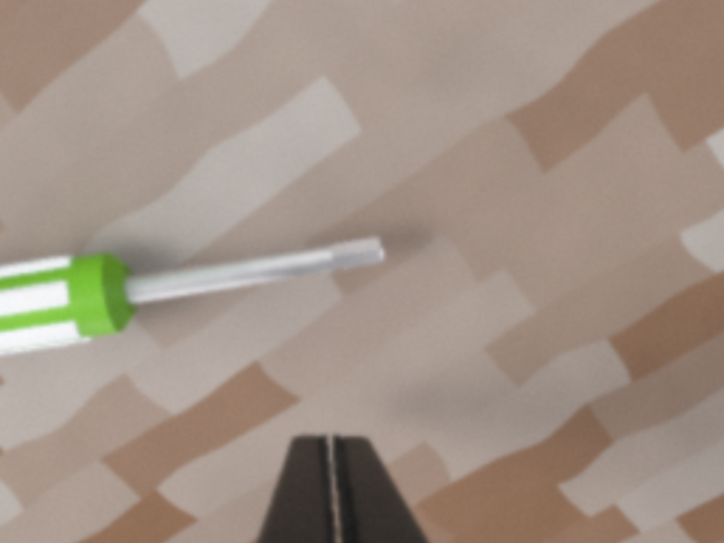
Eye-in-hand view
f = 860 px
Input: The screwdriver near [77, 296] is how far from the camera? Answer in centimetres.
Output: 16.2 centimetres
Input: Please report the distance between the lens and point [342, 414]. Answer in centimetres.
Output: 19.9 centimetres
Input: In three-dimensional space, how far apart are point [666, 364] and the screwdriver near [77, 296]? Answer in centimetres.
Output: 13.0 centimetres
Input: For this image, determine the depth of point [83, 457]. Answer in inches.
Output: 7.9 inches
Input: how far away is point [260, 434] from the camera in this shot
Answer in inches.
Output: 7.9 inches
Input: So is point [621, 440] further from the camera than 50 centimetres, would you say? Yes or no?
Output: no
